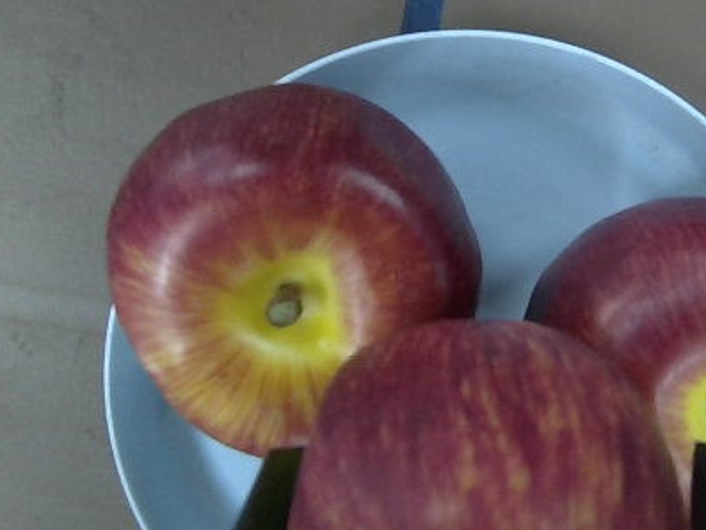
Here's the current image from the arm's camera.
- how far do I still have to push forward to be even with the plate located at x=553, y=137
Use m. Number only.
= 0.064
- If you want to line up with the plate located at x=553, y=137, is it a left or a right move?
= right
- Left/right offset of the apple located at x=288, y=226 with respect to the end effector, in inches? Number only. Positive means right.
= -1.5
